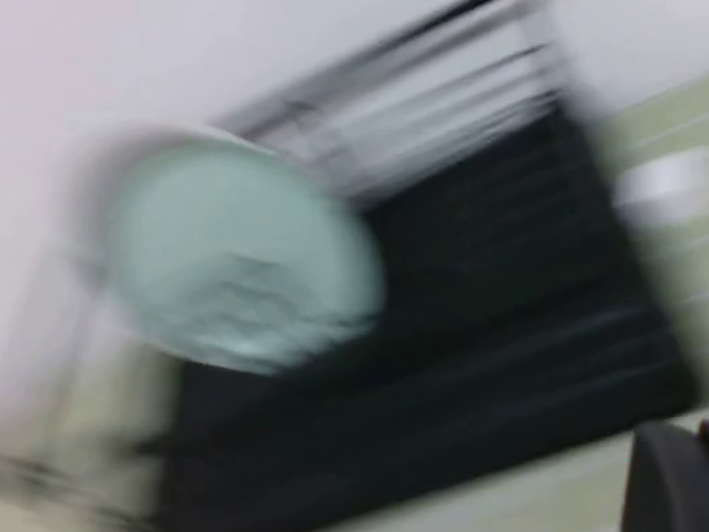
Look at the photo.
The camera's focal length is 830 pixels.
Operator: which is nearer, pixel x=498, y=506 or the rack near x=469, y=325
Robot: Pixel x=498, y=506
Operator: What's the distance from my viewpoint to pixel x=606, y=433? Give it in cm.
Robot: ~44.3 centimeters
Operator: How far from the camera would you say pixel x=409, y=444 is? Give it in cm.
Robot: ~49.2 centimeters
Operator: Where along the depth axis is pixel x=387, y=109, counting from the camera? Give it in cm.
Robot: ~67.7 centimeters
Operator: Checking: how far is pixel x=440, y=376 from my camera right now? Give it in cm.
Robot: ~51.7 centimeters
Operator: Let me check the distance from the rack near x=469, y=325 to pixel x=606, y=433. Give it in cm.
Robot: ~12.0 centimeters
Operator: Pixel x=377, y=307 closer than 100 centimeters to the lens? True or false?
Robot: True
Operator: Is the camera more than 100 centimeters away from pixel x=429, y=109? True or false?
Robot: False
